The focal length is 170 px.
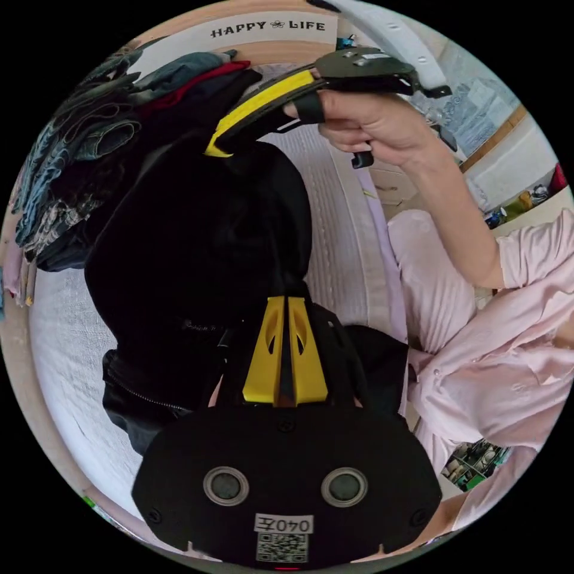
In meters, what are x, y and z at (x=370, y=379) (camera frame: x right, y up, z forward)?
(0.123, -0.135, 0.223)

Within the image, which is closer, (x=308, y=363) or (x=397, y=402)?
(x=308, y=363)

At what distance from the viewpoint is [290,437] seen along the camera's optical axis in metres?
0.04

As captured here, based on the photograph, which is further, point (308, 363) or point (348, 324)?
point (348, 324)

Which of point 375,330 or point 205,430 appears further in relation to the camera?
point 375,330

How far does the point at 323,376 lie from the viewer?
6.9cm

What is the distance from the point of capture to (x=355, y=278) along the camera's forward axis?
275 mm

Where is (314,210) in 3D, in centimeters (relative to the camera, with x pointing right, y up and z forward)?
(4.2, 14.7, 28.0)

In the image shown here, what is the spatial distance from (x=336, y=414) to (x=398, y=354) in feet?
0.87

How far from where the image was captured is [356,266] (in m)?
0.28

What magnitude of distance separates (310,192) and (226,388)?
325mm

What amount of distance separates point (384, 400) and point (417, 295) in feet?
0.74

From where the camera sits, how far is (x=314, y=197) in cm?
28.3

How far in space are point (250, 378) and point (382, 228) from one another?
35.2 centimetres

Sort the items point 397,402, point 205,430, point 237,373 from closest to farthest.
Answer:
point 205,430 → point 237,373 → point 397,402

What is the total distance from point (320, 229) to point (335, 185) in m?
0.11

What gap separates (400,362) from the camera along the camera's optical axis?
236mm

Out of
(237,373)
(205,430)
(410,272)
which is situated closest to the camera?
(205,430)

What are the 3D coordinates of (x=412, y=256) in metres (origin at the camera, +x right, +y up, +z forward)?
(0.233, 0.069, 0.267)

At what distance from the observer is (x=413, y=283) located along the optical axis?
0.962 feet

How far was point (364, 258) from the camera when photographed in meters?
0.28

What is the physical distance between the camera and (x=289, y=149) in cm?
29.9

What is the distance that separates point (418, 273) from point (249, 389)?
1.148ft
